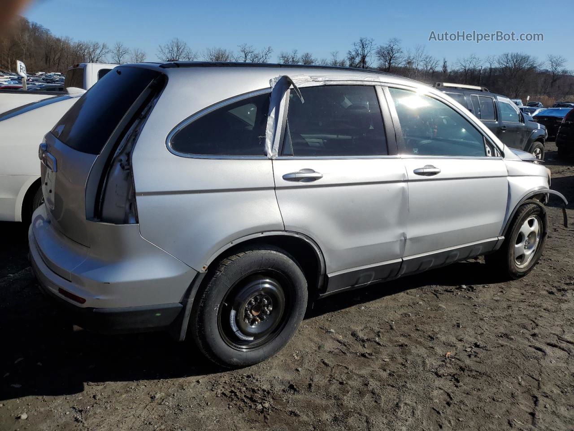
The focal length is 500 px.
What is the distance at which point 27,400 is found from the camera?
2.74 metres

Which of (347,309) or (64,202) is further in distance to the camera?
(347,309)

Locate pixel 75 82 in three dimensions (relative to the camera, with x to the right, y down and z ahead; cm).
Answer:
(-351, -220, 826)

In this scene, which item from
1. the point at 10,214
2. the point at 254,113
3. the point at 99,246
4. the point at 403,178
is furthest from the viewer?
the point at 10,214

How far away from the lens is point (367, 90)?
11.8ft

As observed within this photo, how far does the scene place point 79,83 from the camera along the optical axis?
26.3 ft

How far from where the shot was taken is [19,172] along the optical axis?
477cm

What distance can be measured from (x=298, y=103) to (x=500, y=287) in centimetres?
280

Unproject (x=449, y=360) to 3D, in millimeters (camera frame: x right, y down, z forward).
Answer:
(1090, 973, 3344)

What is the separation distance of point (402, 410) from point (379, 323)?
108cm

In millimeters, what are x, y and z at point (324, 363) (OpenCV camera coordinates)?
(247, 967, 3252)

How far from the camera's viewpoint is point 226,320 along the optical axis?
9.82 feet

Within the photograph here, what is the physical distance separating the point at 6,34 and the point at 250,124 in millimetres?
2177

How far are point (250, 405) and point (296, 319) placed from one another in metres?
0.65

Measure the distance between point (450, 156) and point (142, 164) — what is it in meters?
2.53

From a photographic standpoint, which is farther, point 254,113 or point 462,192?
point 462,192

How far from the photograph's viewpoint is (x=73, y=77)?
27.5 ft

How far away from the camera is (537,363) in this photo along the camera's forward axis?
11.0ft

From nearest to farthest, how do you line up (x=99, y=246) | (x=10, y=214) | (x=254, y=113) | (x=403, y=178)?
1. (x=99, y=246)
2. (x=254, y=113)
3. (x=403, y=178)
4. (x=10, y=214)

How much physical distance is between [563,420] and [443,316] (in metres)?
1.32

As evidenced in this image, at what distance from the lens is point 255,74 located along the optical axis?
3.07m

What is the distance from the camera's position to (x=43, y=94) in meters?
6.35

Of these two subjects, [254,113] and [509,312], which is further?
[509,312]
